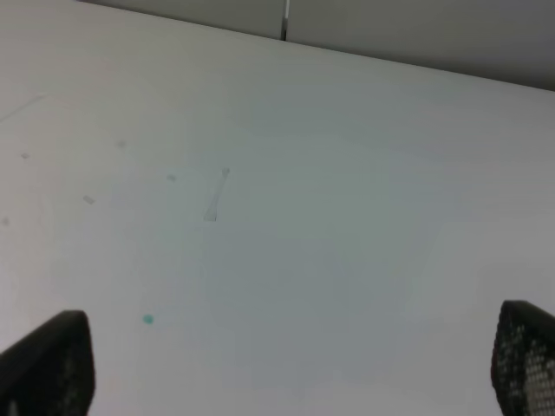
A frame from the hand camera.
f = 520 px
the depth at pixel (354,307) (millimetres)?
It's roughly 418 millimetres from the lens.

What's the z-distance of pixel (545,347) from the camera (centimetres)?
Looks like 10.0 centimetres.

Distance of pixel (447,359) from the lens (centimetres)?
About 39.6 centimetres.

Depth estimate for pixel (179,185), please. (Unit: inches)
The camera is 19.2 inches from pixel (179,185).

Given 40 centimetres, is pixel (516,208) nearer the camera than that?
No

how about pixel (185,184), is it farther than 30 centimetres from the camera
Yes

